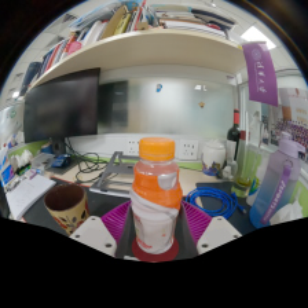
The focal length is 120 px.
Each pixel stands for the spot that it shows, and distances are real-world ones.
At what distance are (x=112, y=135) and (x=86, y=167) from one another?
20.3cm

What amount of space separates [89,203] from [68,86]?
0.528 m

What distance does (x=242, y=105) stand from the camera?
0.394m

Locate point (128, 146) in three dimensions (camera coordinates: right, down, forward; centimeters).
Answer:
(-11.8, -3.1, 53.4)

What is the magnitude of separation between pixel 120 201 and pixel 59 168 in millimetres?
403

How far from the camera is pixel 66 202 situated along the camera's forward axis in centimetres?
18.1

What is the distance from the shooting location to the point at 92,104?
44.6 centimetres

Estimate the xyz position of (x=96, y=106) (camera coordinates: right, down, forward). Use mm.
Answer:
(-254, -205, 455)

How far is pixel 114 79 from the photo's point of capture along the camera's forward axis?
0.466 meters

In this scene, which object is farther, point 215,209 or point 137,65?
point 137,65

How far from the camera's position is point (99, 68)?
392 millimetres

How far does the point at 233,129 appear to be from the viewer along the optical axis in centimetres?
41.1

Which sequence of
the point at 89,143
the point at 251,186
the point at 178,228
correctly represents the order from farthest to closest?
the point at 89,143
the point at 251,186
the point at 178,228

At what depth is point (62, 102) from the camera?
1.327 feet

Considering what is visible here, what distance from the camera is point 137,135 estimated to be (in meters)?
0.527

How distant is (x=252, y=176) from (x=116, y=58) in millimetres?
636

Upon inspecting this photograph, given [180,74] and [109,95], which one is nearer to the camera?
[180,74]
